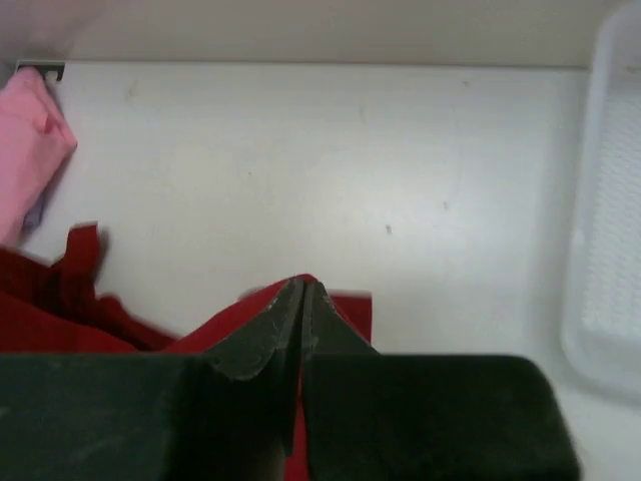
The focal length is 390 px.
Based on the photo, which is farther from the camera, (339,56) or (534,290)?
(339,56)

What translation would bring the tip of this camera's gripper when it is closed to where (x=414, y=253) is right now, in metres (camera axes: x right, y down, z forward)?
(0.120, -0.009, 0.329)

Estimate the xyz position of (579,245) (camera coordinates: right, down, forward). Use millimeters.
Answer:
(283, -2, 424)

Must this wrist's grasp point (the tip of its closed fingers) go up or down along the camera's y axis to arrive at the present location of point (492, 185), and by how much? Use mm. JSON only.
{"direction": "up", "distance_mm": 89}

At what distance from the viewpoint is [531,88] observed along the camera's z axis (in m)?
0.47

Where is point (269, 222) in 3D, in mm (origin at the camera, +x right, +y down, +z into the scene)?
(-69, -32, 534)

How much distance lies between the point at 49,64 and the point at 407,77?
622 millimetres

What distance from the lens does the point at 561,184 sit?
0.45m

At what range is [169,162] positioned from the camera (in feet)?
1.94

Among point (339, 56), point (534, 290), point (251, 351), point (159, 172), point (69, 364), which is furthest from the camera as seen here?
point (159, 172)

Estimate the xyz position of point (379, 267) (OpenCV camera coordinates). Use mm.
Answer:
(72, 25, 487)

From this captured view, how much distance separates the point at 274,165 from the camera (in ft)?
1.79

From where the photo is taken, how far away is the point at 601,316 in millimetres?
413

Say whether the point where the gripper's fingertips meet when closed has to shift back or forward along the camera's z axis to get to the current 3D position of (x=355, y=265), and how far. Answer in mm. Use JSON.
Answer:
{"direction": "forward", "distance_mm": 346}

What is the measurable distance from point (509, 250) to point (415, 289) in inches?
4.58

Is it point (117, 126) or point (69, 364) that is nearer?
point (69, 364)

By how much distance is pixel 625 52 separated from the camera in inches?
15.21

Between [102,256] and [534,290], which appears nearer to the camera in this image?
[534,290]

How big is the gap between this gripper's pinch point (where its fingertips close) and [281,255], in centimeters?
37.6

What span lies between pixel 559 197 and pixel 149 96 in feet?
1.97

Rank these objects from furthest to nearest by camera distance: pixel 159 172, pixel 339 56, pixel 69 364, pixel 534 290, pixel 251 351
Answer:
pixel 159 172 → pixel 339 56 → pixel 534 290 → pixel 251 351 → pixel 69 364

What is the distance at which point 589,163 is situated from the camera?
0.43m

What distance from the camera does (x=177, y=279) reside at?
55.8cm

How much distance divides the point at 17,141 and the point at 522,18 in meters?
0.71

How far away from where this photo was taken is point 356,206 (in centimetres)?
50.6

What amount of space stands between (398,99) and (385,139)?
5.6 centimetres

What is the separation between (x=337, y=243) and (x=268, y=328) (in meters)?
0.41
